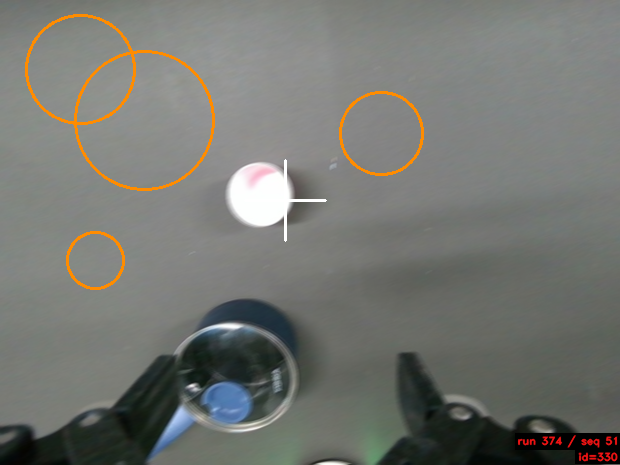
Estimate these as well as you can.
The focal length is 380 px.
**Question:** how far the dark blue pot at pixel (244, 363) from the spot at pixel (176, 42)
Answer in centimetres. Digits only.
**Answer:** 42.6

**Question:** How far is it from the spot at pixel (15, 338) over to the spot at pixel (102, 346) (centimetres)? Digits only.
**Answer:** 13.7

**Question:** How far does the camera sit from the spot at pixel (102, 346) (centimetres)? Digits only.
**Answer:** 59.3

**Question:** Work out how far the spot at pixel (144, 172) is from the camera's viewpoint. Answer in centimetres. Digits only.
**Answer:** 52.1

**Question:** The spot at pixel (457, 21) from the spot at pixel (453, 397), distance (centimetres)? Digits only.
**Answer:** 54.2

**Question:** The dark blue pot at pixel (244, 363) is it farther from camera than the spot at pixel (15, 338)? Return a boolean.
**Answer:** false

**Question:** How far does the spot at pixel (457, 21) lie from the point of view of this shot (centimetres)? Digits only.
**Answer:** 46.8

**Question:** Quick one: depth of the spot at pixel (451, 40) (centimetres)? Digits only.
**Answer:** 47.4

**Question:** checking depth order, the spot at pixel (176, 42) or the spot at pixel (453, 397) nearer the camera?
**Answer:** spot at pixel (176, 42)

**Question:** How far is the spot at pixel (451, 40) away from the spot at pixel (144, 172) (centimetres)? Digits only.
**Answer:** 44.4

